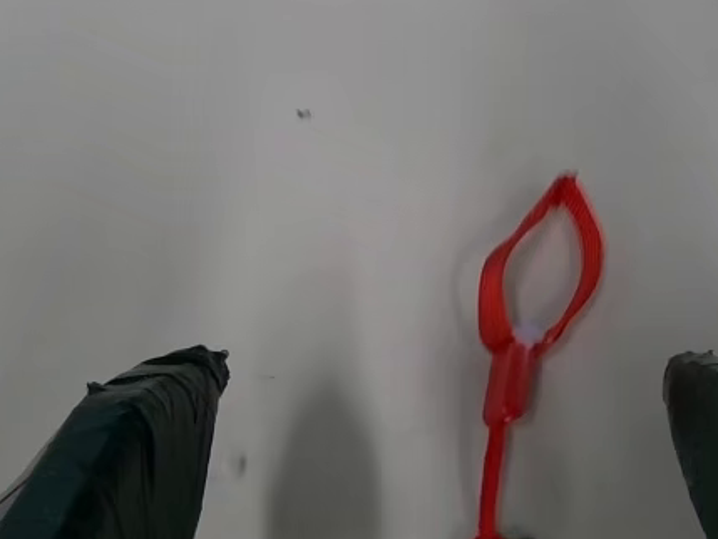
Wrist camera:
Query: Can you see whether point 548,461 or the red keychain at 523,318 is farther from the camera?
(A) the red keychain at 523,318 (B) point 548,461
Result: (A)
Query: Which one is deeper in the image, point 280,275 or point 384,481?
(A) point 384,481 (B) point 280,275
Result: (B)
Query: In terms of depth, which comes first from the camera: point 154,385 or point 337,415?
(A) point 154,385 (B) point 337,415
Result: (A)
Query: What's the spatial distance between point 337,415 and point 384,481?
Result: 17 mm
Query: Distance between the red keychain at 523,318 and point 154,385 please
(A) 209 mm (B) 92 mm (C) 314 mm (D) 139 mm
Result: (B)
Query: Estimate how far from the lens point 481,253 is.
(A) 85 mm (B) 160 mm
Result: (B)
